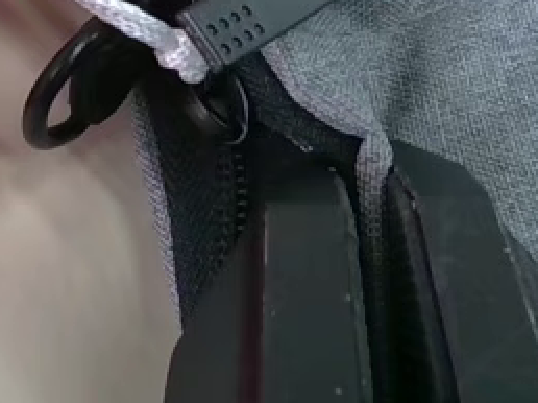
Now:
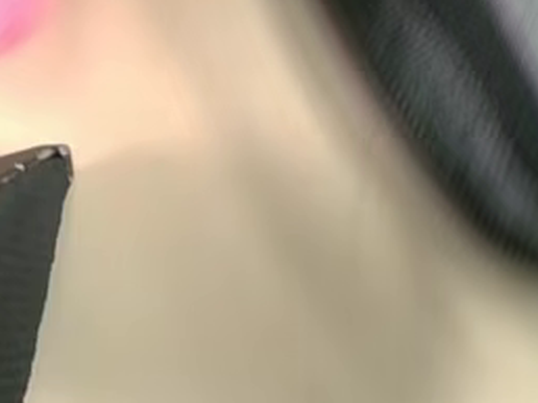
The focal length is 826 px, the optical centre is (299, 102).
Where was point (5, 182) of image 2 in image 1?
on the gripper
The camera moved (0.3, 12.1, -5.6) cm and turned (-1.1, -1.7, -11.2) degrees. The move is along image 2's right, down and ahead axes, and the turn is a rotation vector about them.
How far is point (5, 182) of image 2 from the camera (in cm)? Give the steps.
Match in image 1: it moves with the camera, so can't triangulate
Estimated depth ~ 8.1 cm
